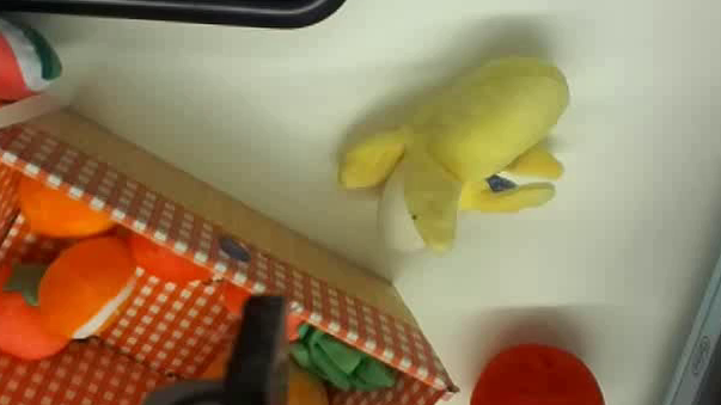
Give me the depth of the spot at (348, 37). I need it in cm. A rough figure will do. Approx. 46cm
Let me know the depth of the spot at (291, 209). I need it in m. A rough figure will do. Approx. 0.51m
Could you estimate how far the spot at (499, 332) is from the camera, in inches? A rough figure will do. Approx. 22in
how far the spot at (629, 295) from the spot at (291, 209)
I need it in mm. Approx. 214mm
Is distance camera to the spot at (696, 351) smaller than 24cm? No
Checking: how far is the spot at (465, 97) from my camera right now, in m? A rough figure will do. Approx. 0.44m
